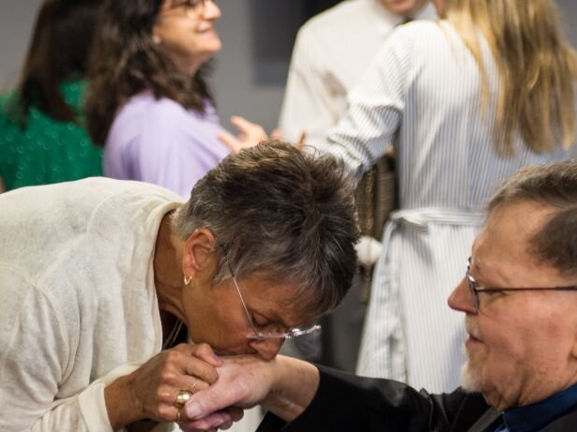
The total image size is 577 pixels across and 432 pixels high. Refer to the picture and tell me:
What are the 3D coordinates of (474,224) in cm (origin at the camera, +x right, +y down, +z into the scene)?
(41, 2, 345)

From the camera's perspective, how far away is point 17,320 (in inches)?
71.7

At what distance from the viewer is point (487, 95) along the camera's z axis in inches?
133

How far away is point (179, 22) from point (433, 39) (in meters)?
0.56

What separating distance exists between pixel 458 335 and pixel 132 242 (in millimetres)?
1652

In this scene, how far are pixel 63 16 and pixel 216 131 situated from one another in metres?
0.57

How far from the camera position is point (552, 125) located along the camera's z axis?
3.45 meters

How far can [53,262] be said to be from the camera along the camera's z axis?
186 cm

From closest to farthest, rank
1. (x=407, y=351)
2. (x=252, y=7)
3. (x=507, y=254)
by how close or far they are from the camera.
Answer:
(x=507, y=254)
(x=407, y=351)
(x=252, y=7)

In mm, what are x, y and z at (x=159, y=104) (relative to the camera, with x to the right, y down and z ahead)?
(-281, -243, 3384)

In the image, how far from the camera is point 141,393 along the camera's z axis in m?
1.86

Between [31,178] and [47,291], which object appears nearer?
[47,291]

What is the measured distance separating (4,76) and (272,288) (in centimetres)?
713

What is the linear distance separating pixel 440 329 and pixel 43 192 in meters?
1.68

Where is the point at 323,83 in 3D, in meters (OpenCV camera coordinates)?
(0.10, -0.38, 4.51)

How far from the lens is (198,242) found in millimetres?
1878

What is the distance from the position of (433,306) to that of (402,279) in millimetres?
107

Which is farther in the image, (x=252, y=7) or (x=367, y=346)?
(x=252, y=7)

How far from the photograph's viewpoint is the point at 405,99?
342 cm

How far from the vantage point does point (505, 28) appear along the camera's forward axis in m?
3.38

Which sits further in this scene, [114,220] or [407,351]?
[407,351]

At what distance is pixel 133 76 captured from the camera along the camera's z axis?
11.2 ft

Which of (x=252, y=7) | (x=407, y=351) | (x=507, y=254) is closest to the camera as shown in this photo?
(x=507, y=254)
